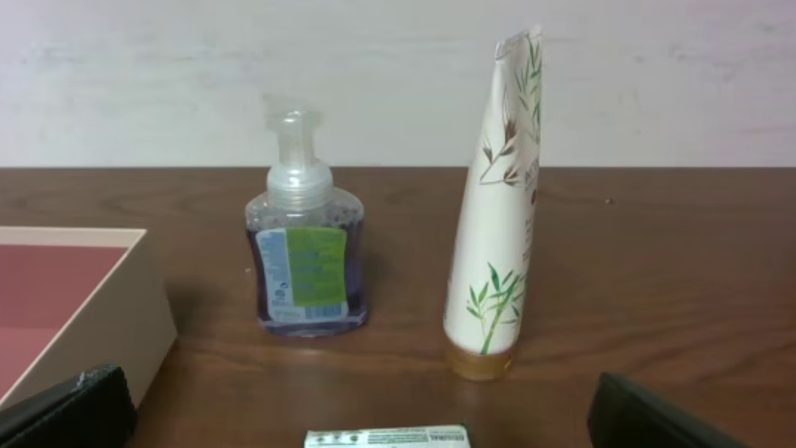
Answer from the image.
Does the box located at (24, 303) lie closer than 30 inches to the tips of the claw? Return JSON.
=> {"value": true}
